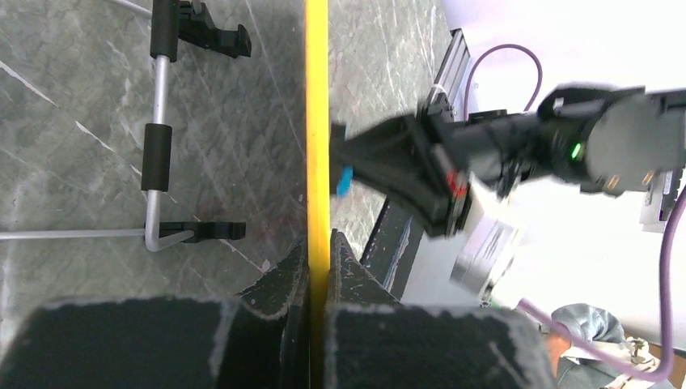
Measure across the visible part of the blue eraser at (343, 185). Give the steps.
Actual span ≈ 2.8 cm
Edges: (340, 196), (349, 167)
Span in pixels = √((349 − 340)² + (196 − 167)²) = 30 px
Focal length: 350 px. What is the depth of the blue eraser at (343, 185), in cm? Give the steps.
Depth = focal length × actual span / span in pixels = 350 × 2.8 / 30 = 32.7 cm
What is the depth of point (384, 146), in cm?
29.7
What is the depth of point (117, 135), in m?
0.231
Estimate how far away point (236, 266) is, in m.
0.305
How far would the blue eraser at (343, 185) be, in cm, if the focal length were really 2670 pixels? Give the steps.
Depth = focal length × actual span / span in pixels = 2670 × 2.8 / 30 = 249.2 cm
